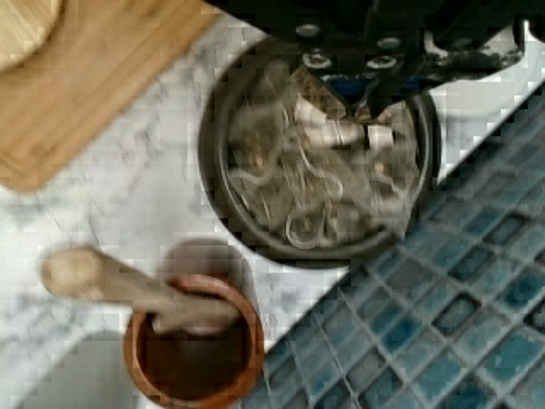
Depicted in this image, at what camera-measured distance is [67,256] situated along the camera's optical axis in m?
0.172

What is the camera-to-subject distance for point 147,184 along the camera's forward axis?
0.466 metres

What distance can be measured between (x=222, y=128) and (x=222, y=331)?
20.5 centimetres

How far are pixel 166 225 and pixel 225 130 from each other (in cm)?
17.5

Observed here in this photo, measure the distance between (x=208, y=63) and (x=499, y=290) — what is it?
0.964ft

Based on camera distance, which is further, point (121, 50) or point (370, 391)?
point (121, 50)

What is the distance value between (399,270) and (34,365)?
1.105 ft

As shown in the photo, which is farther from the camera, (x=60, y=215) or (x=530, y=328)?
(x=60, y=215)

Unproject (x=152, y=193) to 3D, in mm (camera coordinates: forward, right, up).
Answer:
(468, -107, 10)

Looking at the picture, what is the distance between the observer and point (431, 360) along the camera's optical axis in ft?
1.043

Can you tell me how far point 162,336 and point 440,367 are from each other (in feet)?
0.672

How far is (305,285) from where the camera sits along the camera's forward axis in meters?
0.491

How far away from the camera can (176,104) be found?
459 mm

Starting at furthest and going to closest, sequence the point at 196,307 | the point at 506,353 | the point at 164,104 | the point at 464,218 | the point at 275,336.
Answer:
the point at 275,336
the point at 164,104
the point at 464,218
the point at 196,307
the point at 506,353

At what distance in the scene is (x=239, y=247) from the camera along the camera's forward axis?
477 millimetres

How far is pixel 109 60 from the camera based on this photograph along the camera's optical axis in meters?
0.433

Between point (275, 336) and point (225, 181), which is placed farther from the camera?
point (275, 336)

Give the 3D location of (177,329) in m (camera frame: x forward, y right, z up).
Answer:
(0.444, -0.080, -0.106)

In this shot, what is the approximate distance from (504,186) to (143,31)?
1.034 feet

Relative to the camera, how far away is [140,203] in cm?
46.8

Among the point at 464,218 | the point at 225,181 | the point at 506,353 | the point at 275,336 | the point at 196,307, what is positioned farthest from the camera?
the point at 275,336

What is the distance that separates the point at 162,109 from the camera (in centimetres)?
45.8

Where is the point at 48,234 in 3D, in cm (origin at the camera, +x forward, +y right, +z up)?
(46.4, -19.7, -2.6)
